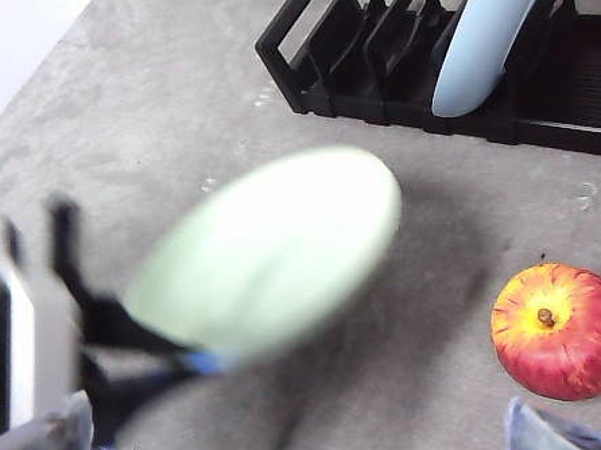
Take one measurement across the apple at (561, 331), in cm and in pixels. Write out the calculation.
True span ≈ 7.2 cm
Edges: (561, 263), (561, 399)
Span in the image = 399 - 263 = 136 px
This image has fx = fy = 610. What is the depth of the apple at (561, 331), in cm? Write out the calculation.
Depth = focal length · true span / span in the image = 610 · 7.2 / 136 = 32.3 cm
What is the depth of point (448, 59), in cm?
35.7
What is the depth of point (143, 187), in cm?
62.8
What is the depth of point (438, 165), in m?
0.474
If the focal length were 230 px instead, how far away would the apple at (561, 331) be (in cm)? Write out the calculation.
Depth = focal length · true span / span in the image = 230 · 7.2 / 136 = 12.2 cm
